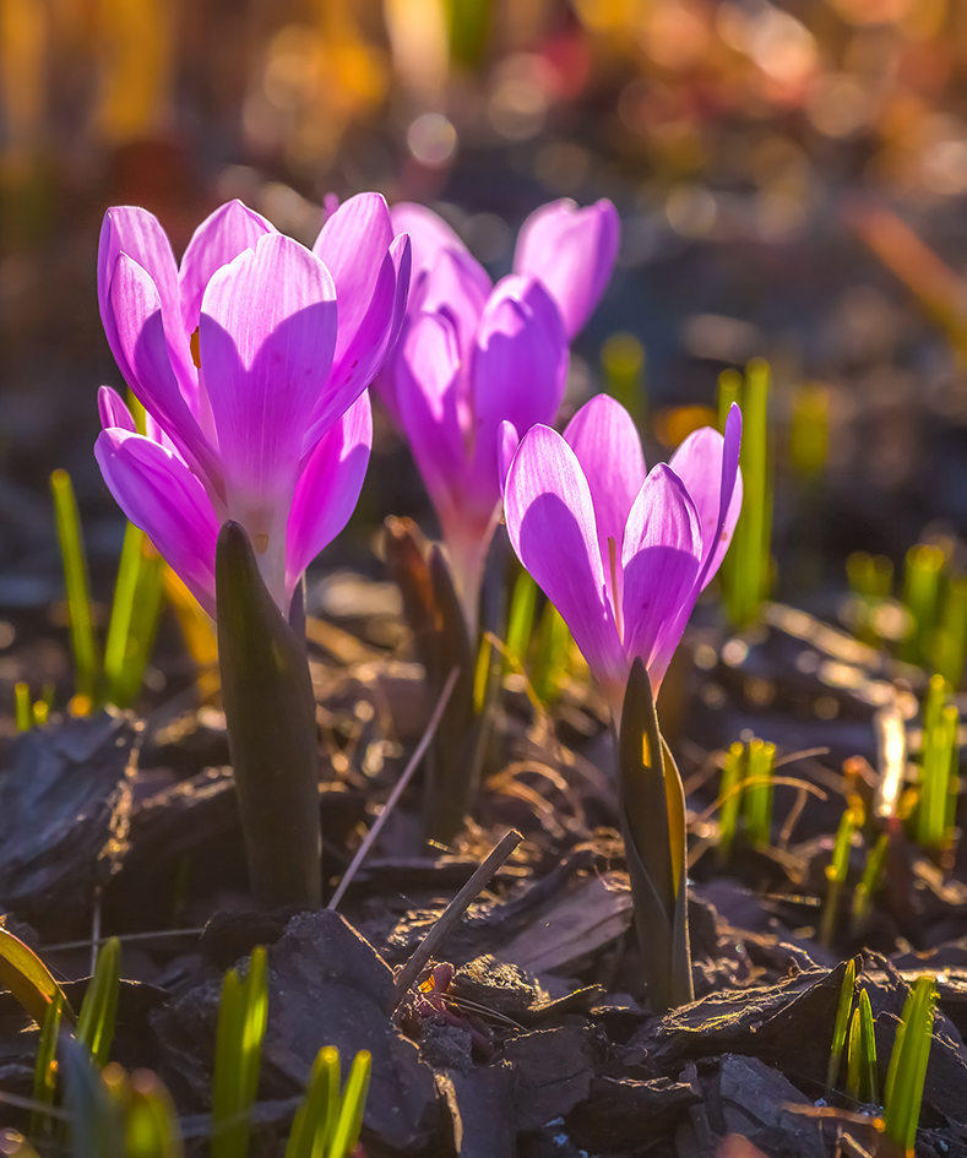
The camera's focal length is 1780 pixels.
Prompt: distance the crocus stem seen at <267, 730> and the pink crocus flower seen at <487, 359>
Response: Straight line: 6.2 cm.

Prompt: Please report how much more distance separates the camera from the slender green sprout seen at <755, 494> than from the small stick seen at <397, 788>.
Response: My estimate is 6.4 cm.

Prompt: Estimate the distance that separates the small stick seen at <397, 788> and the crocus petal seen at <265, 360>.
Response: ~6.7 cm

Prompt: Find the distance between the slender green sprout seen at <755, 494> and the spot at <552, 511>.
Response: Around 10.1 cm, point to point.

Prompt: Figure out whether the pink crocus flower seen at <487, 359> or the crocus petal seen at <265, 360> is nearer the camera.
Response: I'd say the crocus petal.

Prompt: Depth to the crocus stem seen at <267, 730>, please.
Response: It's about 23.0 cm away.

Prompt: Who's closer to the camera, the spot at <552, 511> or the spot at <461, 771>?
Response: The spot at <552, 511>.

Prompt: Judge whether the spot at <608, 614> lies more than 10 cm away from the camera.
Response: yes

